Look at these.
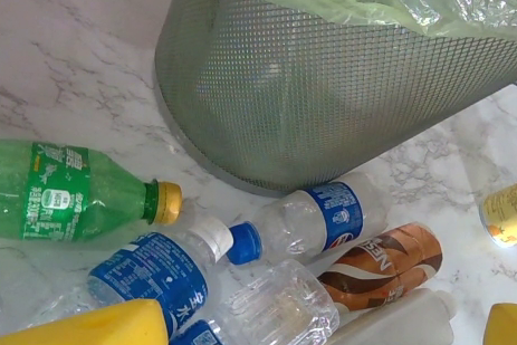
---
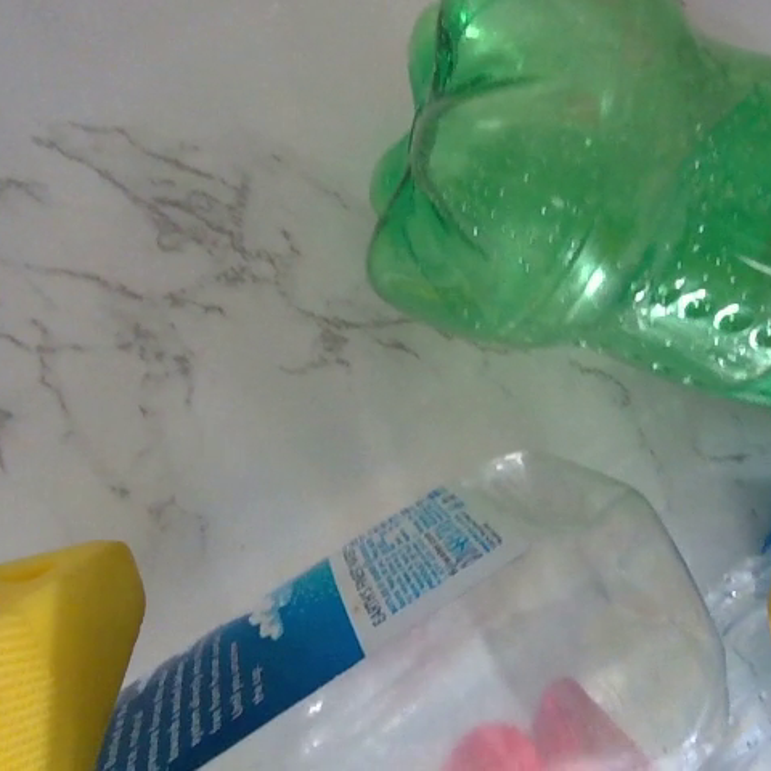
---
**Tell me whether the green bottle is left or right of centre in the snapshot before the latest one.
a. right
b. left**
b

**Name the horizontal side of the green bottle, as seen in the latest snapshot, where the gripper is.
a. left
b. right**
a

